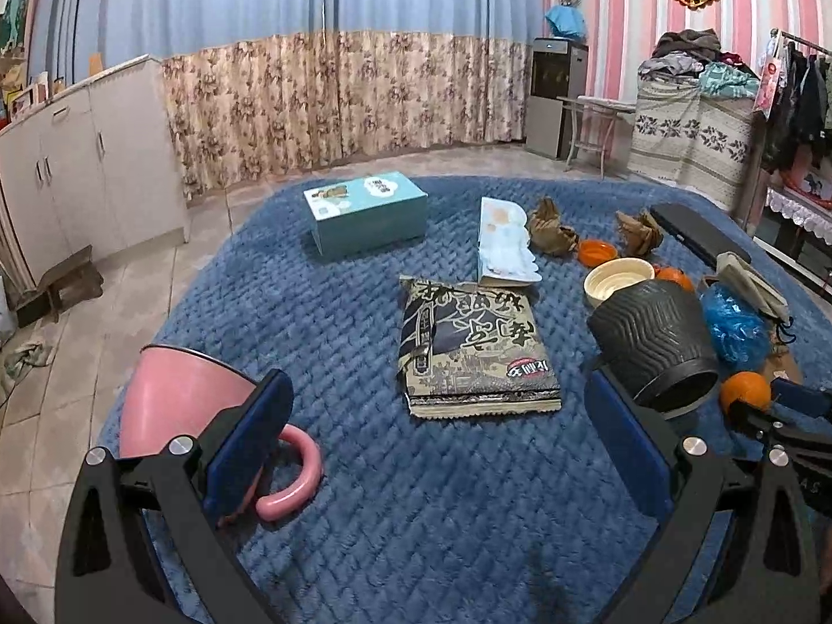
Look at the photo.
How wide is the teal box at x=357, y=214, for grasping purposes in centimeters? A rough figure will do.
about 11 cm
